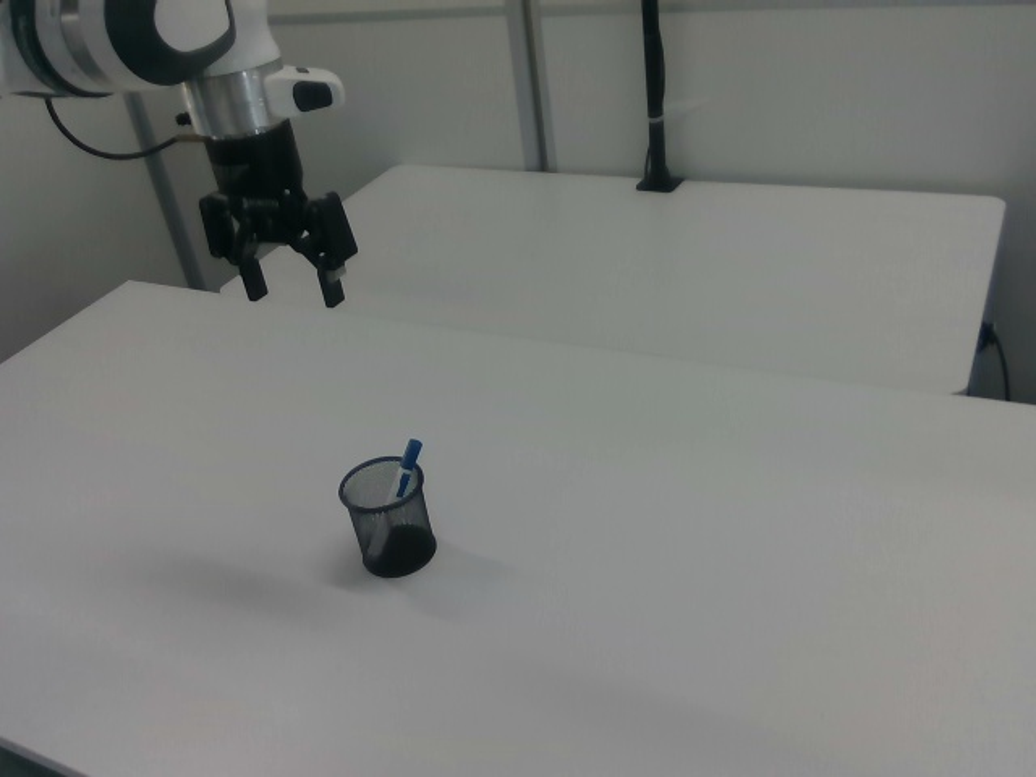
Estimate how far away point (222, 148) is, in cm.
82.7
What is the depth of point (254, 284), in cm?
94.0
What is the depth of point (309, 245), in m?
0.874
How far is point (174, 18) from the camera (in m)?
0.703
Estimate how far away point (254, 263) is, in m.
0.938
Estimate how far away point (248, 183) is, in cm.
83.6
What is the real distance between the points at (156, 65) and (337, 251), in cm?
21.6
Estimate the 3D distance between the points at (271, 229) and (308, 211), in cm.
3.9
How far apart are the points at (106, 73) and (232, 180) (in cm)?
14.6
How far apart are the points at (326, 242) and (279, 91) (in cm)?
13.0
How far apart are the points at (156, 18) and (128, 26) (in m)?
0.020
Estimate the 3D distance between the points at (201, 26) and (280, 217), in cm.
18.8
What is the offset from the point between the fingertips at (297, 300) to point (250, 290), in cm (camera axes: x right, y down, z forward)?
-4.6, -1.0, 0.6
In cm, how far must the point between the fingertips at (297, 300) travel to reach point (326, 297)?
4.8
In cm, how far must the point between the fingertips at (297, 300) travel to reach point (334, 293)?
5.5
